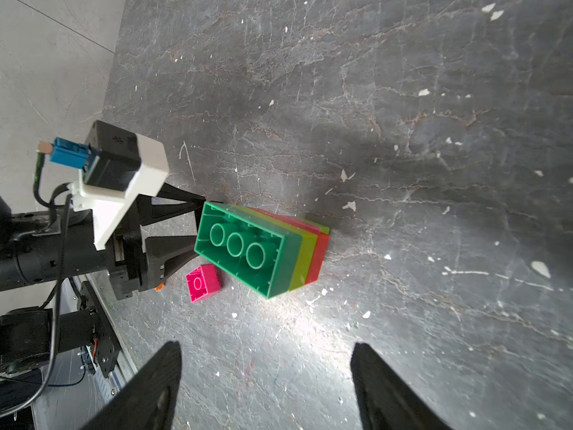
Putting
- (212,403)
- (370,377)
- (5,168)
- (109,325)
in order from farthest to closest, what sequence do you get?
(5,168) → (109,325) → (212,403) → (370,377)

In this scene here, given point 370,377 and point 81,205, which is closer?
point 370,377

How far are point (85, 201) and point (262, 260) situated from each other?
0.488 feet

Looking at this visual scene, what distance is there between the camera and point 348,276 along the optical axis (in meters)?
0.202

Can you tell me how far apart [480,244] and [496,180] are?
0.038m

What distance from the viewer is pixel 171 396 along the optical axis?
8.2 cm

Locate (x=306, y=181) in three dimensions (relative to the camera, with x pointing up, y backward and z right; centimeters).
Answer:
(2.9, -22.7, 1.7)

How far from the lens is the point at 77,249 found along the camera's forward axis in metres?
0.196

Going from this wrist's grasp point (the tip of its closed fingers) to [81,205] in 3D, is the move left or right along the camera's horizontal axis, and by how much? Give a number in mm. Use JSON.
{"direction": "left", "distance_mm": 154}

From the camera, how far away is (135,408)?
0.200 ft

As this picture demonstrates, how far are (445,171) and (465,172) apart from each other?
0.010 metres

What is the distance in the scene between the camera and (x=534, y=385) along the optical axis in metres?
0.144

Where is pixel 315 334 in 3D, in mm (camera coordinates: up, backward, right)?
(-98, -214, 24)

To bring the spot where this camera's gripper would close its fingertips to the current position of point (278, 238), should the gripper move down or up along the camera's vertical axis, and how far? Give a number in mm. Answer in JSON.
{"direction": "up", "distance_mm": 39}

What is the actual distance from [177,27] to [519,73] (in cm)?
41.6

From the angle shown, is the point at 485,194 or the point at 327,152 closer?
the point at 485,194

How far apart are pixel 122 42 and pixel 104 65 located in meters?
0.128

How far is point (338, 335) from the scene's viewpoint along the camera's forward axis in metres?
0.203

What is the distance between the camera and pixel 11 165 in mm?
492

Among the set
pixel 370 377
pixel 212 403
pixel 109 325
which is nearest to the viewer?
pixel 370 377

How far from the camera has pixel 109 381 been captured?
0.416 metres

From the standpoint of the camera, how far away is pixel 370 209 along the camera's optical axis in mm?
195

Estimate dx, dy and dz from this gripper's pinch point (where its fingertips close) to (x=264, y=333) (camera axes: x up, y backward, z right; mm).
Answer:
(-61, -149, -18)

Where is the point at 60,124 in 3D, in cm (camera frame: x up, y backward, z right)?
(19.6, -52.7, -52.8)

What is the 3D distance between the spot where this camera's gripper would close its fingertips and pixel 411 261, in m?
0.128

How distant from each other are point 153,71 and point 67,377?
0.665 metres

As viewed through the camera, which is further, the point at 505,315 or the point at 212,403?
the point at 212,403
